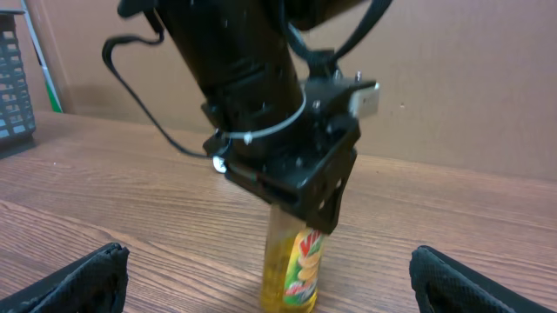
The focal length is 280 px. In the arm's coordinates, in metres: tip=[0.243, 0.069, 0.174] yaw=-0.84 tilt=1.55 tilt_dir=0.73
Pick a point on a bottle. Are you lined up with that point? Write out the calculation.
Bottle: at (294, 242)
Going straight down, the gripper lands: below the image
Offset right in the image ≈ 0.016 m
Offset up in the image ≈ 0.105 m
Image right, in the arm's axes = (cos(yaw), sin(yaw)) = (cos(-0.84), sin(-0.84)) = (0.667, -0.745)
Image up, in the arm's axes = (-sin(yaw), cos(yaw)) = (0.745, 0.667)
Move = offset right × image right + offset up × image up = 0.016 × (0.667, -0.745) + 0.105 × (0.745, 0.667) = (0.089, 0.058) m
Target = tip + move = (0.243, 0.069) + (0.089, 0.058) = (0.332, 0.127) m
Length of the move = √(0.089² + 0.058²) = 0.106 m
Lined up (within 0.02 m)? 0.106 ≥ 0.02, so no
